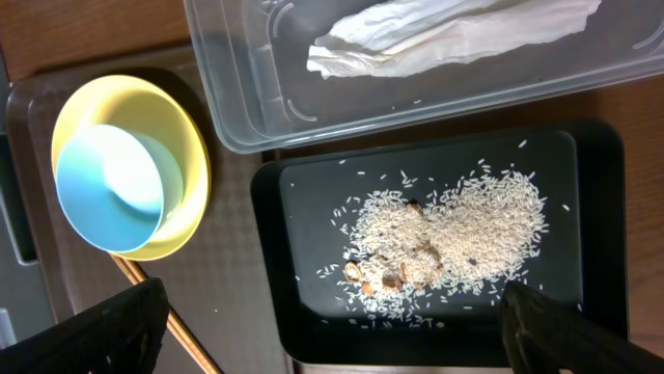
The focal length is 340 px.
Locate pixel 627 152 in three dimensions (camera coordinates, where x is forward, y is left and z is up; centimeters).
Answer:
(25.3, -22.6, 2.5)

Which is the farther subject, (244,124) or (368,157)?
(368,157)

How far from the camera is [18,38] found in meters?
0.361

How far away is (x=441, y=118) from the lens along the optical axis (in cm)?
27.9

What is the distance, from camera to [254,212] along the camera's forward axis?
295 millimetres

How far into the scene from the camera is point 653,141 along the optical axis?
9.76 inches

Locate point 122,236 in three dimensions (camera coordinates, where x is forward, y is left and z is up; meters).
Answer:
(0.335, 0.207, -0.051)

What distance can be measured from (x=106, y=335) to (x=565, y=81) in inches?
12.08

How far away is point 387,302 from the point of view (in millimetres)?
316

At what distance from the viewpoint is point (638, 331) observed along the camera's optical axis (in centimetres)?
27.5

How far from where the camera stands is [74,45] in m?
0.346

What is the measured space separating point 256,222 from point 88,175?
0.192 meters

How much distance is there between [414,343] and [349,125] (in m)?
0.208

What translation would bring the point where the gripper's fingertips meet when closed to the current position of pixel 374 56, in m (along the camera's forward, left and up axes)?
(0.164, -0.035, 0.134)

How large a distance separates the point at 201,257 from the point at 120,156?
0.136 m

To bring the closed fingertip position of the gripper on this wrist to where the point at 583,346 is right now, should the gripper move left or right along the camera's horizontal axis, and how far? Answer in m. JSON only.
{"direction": "right", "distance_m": 0.050}

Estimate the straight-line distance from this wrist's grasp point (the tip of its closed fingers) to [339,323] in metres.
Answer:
0.260

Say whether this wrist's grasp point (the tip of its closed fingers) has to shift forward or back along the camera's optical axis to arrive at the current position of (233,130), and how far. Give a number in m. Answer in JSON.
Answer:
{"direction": "forward", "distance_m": 0.119}

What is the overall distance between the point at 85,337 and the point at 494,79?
11.27 inches

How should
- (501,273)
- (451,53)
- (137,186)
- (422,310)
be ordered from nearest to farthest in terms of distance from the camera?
1. (451,53)
2. (501,273)
3. (422,310)
4. (137,186)

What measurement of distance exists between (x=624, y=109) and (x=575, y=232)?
0.324 feet

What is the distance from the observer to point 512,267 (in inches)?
11.19

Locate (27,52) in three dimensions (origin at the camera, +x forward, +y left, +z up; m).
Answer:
(0.361, 0.326, 0.144)

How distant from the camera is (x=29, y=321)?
0.383m

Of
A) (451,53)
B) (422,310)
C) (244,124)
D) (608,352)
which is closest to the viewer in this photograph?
(608,352)

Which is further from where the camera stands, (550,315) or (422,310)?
(422,310)
